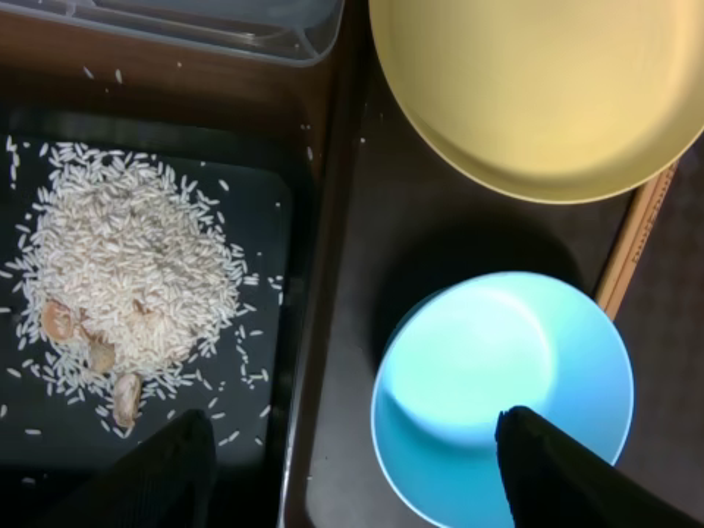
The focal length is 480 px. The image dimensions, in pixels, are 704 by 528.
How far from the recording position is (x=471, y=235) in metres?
0.244

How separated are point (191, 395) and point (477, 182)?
0.173 metres

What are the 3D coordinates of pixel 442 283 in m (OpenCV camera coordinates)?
(0.046, 0.010, 0.245)

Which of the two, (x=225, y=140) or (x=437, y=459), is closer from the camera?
(x=225, y=140)

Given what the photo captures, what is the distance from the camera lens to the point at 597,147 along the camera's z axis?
0.246 meters

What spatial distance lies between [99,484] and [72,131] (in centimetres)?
19.7

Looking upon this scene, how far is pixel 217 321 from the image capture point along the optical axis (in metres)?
0.231

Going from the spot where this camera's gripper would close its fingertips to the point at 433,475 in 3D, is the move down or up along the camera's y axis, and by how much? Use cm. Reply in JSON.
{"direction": "down", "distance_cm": 7.1}

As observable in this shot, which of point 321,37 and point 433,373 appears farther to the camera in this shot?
point 433,373

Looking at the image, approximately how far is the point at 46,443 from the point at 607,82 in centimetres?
33.3

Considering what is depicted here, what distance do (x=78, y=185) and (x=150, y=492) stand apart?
0.187 m

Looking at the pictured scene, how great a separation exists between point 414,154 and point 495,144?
0.042 metres

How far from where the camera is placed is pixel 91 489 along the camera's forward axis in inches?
2.57

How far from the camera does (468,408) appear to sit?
9.93 inches

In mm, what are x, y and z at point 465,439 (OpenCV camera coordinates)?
(61, 94, 254)

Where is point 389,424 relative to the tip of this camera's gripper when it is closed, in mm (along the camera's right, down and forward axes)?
(19, 45, 140)

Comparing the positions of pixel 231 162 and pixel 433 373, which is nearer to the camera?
pixel 231 162

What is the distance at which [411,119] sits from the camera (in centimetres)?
21.8

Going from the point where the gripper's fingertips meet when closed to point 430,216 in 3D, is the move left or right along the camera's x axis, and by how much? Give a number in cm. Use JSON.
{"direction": "right", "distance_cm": 4.0}

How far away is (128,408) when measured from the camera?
230 mm

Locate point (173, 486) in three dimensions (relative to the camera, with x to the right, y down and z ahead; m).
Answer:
(-0.029, 0.037, 0.078)

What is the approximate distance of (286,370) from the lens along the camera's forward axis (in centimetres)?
23.8

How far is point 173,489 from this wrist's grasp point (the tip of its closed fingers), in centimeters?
3.3

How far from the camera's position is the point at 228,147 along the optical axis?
224 mm

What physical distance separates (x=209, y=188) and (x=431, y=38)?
12.9cm
